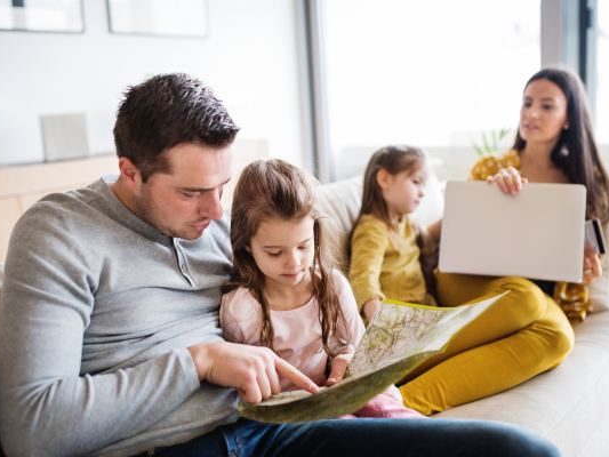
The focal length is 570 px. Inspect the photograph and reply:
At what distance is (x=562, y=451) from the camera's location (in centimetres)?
135

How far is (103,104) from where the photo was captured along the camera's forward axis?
10.7 ft

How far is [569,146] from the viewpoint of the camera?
208 centimetres

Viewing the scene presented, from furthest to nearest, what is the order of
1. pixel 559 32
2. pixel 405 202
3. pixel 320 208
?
pixel 559 32 > pixel 405 202 > pixel 320 208

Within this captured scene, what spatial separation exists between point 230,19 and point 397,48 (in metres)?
1.14

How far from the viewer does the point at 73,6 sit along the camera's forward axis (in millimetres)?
3056

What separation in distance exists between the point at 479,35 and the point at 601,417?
2424mm

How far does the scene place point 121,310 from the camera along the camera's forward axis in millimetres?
1088

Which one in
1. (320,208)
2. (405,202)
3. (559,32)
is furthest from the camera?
(559,32)

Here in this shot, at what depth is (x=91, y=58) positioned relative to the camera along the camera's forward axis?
10.5 feet

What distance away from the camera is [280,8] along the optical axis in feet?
13.5

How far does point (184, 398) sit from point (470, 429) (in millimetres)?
500

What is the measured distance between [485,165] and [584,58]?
3.96 feet

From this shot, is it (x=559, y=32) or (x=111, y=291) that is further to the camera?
(x=559, y=32)

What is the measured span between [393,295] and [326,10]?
2.91 metres

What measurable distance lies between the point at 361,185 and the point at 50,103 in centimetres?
183

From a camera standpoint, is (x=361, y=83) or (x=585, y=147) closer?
(x=585, y=147)

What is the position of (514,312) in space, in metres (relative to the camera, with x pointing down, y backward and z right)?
(0.23, -1.60, 0.58)

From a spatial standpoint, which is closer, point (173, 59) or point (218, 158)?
point (218, 158)

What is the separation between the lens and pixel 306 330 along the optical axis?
129 cm

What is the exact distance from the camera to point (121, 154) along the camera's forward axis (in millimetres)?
1166

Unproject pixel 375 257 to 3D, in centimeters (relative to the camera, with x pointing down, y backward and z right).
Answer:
(9, -183, 23)

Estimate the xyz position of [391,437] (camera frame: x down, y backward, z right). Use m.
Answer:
(0.37, -1.03, 0.16)
